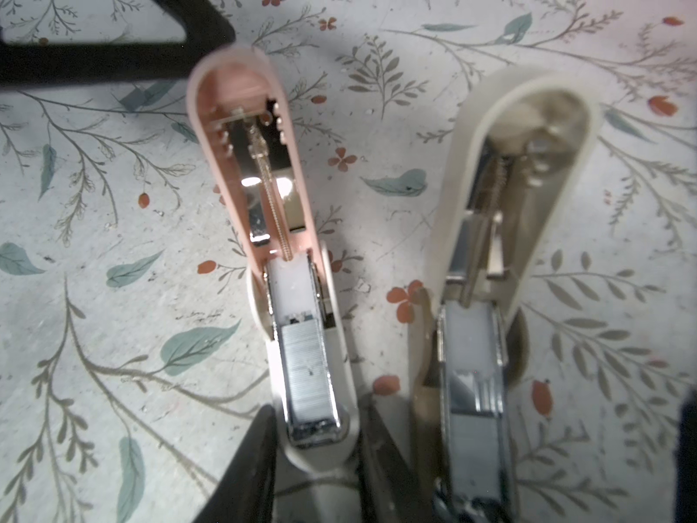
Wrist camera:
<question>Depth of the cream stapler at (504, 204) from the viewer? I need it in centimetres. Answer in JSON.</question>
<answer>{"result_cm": 7.4}</answer>
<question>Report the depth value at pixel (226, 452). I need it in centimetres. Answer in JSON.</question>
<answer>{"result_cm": 9.7}</answer>
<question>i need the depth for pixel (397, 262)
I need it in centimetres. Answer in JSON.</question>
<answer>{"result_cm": 11.9}</answer>
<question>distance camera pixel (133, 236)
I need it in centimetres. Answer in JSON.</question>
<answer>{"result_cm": 12.5}</answer>
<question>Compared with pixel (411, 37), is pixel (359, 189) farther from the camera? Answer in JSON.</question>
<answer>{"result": false}</answer>
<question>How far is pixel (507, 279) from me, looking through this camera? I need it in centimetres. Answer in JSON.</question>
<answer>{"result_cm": 8.4}</answer>
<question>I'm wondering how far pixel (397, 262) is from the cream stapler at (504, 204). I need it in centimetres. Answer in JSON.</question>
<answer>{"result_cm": 5.1}</answer>
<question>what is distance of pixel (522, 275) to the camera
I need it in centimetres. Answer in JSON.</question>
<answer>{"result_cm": 7.9}</answer>
